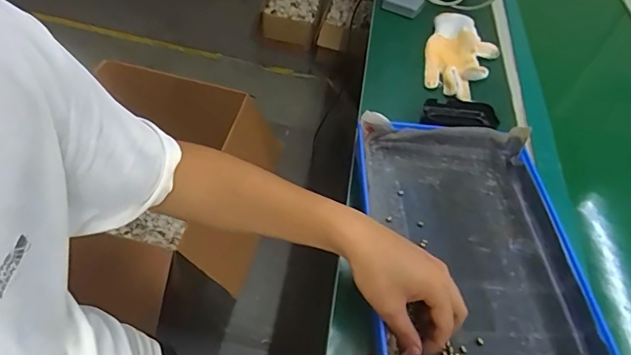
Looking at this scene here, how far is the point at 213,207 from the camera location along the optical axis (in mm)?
468

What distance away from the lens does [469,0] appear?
0.950 meters

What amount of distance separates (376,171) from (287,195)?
0.179m

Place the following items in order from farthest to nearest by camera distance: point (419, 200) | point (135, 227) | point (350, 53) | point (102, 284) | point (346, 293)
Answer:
point (350, 53), point (135, 227), point (102, 284), point (419, 200), point (346, 293)

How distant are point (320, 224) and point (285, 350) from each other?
0.971 meters

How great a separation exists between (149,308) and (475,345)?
55.8 cm

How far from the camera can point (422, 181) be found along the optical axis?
0.595m

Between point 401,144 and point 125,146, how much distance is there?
37.2cm

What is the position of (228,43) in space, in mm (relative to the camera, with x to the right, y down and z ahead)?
(-416, -641, 2140)

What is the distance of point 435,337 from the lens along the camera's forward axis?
41.6 centimetres

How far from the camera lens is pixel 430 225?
546mm

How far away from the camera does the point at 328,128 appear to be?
166.0 centimetres

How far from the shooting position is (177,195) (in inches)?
18.71

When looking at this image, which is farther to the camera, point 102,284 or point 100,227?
point 102,284

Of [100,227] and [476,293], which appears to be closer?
[100,227]

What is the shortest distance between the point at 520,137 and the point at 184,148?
1.484 feet

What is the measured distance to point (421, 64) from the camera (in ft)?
2.629

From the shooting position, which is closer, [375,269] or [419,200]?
[375,269]

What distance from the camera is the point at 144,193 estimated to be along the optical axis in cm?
42.9

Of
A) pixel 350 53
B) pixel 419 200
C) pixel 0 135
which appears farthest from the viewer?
pixel 350 53

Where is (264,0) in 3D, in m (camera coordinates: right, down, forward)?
(-0.232, -0.793, 2.008)

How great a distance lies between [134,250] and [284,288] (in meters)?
0.596

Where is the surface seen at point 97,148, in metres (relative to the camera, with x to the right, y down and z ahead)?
(-0.174, -0.023, 0.355)
